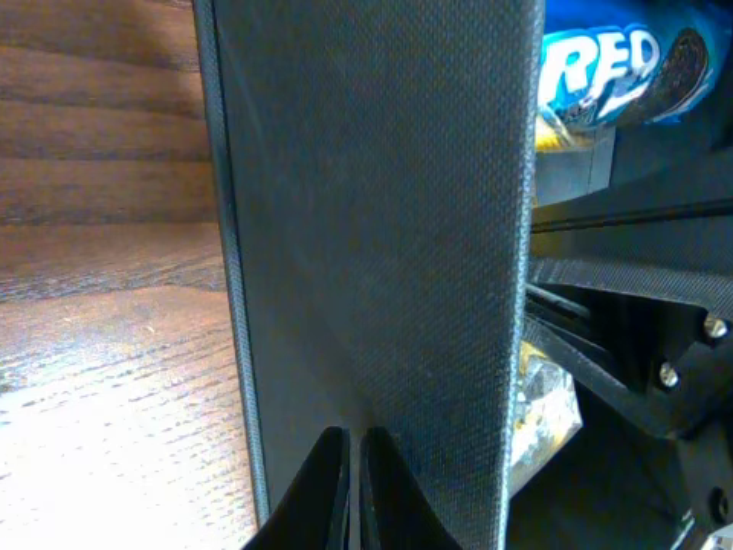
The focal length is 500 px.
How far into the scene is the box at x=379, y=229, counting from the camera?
about 3.3 inches
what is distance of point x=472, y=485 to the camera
about 3.2 inches
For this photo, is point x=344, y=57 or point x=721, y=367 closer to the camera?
point x=344, y=57
